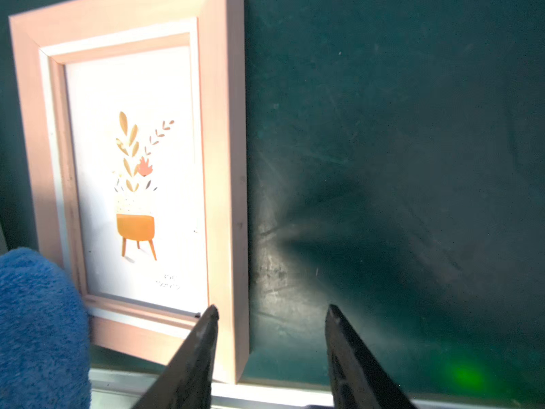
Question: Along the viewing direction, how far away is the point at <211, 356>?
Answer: About 85 millimeters

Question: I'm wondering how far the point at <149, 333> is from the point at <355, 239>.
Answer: About 133 millimeters

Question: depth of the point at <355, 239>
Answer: About 120 millimeters

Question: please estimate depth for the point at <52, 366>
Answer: About 118 millimeters

